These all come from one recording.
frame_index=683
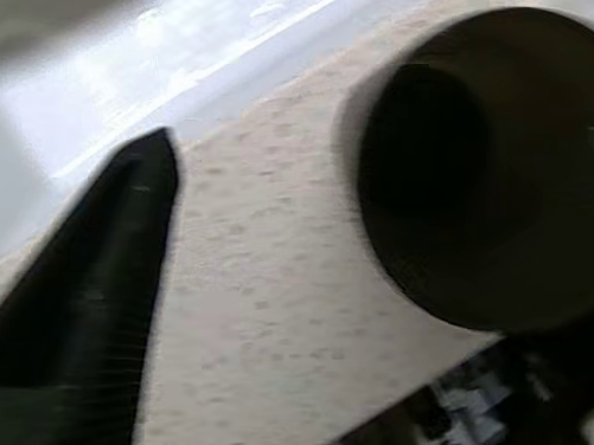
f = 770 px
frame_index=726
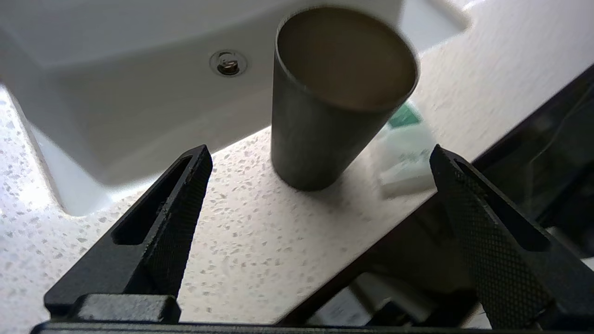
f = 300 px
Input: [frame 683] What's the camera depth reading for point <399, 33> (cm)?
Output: Somewhere near 28.2cm.
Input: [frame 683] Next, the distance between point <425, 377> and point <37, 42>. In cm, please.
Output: About 25.6cm.
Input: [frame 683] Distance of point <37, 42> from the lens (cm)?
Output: 39.5cm from the camera.
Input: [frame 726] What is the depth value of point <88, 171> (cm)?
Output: Around 32.0cm.
